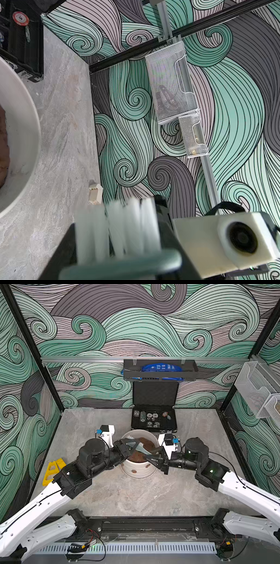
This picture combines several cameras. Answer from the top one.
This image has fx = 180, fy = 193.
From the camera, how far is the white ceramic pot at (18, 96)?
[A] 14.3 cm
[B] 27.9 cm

[B] 27.9 cm

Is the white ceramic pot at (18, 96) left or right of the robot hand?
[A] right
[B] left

[B] left

